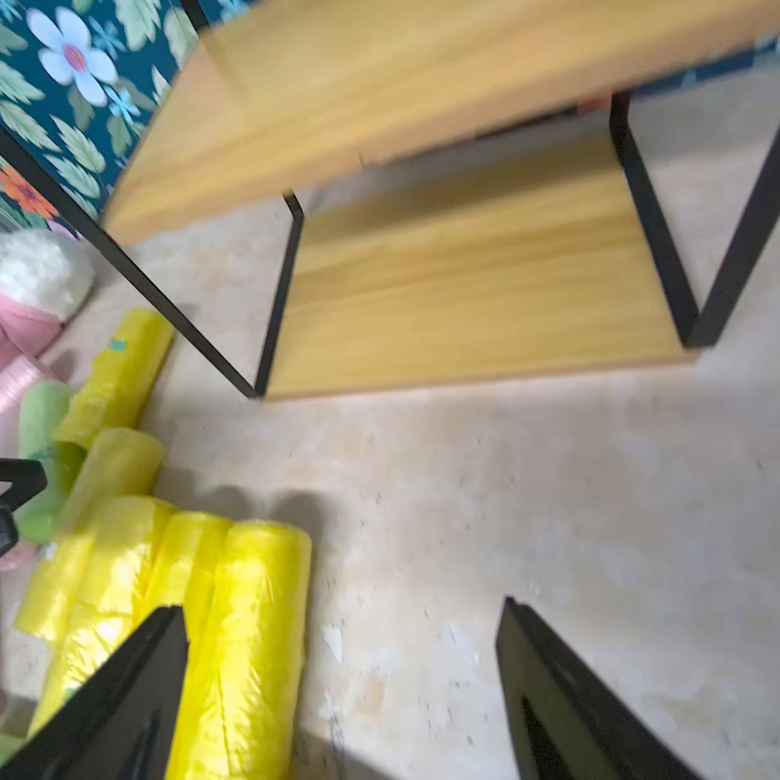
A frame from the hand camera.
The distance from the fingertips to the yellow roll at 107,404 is 340 mm.
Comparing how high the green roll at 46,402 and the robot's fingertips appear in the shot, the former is higher.
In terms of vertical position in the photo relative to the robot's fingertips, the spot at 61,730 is further down.
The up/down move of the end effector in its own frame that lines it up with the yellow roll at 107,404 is 96 mm down.
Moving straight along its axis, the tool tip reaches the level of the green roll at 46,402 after 283 mm.
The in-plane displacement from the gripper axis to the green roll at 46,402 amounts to 261 mm left and 106 mm down.
